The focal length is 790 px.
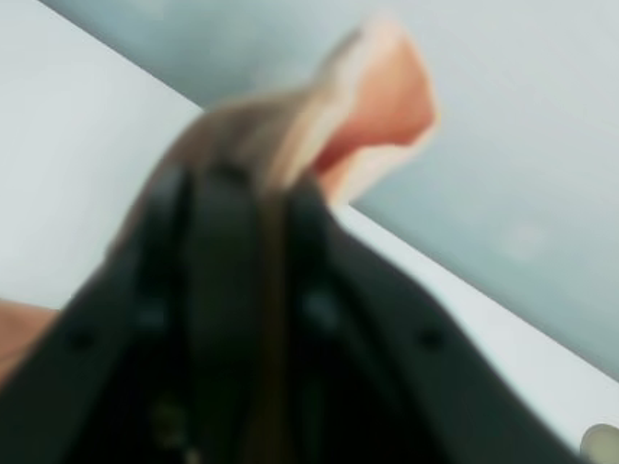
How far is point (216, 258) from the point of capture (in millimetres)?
96

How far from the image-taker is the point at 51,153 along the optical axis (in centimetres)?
48.7

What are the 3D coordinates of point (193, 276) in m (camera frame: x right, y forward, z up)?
(-0.014, 0.095, -0.005)

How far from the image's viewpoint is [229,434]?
3.77 inches

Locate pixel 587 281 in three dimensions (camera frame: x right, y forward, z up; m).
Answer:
(0.244, 0.716, -0.044)

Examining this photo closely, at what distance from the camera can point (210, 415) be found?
0.094 metres

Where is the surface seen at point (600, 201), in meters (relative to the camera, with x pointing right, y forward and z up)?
(0.234, 0.662, 0.024)

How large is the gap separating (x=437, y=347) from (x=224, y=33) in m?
0.606

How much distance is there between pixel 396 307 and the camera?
3.52 inches

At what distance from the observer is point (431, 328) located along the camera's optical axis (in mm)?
86

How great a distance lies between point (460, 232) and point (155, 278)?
0.642 m

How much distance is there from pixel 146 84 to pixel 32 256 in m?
0.169

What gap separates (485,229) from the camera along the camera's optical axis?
70.9 cm

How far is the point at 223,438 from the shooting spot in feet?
0.313

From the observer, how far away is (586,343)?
0.760 m
